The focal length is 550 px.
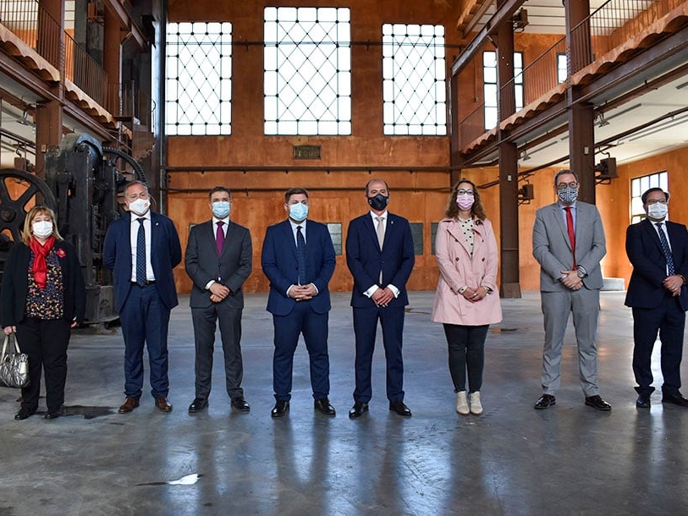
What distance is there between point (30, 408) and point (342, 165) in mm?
15900

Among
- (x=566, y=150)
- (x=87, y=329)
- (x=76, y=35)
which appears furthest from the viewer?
(x=566, y=150)

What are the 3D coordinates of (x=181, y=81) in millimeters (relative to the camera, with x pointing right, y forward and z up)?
(-5587, 18966, 6067)

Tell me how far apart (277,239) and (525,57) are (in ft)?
61.3

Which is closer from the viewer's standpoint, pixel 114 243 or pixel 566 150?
pixel 114 243

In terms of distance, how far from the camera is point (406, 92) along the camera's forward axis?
19667 millimetres

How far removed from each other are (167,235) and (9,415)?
1.74 m

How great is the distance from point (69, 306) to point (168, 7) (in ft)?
59.1

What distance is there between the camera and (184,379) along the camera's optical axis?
531cm

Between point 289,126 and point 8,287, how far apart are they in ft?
53.2

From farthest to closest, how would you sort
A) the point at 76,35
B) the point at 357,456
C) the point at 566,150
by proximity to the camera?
the point at 566,150 > the point at 76,35 > the point at 357,456

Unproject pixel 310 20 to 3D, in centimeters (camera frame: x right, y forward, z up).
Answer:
(-115, 1927, 830)

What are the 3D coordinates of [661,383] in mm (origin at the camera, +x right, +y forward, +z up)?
(2834, 4915, -1122)

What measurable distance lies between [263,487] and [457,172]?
709 inches

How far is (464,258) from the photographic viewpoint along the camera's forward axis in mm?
3969

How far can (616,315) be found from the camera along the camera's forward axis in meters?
11.0

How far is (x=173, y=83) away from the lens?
1897 centimetres

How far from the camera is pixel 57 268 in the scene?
13.2ft

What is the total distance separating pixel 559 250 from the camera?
415 centimetres

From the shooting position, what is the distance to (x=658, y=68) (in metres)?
10.2

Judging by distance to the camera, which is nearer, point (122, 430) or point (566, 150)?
point (122, 430)

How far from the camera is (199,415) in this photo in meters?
3.97

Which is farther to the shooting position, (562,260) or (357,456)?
(562,260)
